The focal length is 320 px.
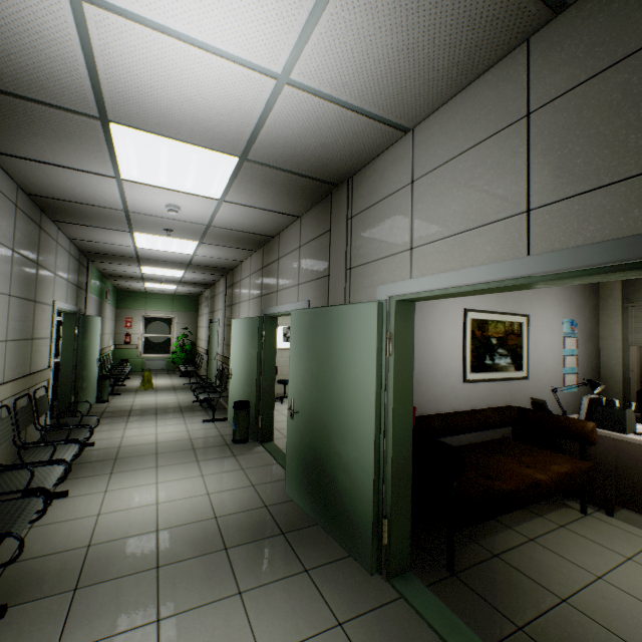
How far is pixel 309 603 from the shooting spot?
84.0 inches

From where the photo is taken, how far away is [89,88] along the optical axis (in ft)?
6.64

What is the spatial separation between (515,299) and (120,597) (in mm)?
5011

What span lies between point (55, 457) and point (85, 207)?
2.92 m

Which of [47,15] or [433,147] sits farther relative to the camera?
[433,147]

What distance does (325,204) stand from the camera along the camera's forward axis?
3.55 meters

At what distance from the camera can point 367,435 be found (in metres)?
2.47

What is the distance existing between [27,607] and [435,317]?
4.02 meters

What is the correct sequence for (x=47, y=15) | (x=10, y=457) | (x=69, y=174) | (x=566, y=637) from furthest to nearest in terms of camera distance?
(x=10, y=457) → (x=69, y=174) → (x=566, y=637) → (x=47, y=15)

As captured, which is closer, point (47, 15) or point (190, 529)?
point (47, 15)

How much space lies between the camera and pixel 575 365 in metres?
4.97

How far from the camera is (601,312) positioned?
537 centimetres

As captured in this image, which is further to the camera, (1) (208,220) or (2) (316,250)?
(1) (208,220)

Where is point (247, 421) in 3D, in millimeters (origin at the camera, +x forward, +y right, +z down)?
(5234, -1202, 1644)

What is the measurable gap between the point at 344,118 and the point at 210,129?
1.01 metres

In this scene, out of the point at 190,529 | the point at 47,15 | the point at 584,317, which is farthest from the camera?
the point at 584,317

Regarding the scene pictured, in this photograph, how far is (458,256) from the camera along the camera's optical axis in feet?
6.34

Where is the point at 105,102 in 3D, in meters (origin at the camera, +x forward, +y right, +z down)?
(2.15, -1.44, -1.46)

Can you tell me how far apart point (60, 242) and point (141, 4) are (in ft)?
16.0

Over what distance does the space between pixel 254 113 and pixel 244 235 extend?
9.35 ft

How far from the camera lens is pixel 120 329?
12562mm

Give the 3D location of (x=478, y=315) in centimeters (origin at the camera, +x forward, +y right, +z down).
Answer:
(399, 196, -7)

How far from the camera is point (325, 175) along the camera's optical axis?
3.03m
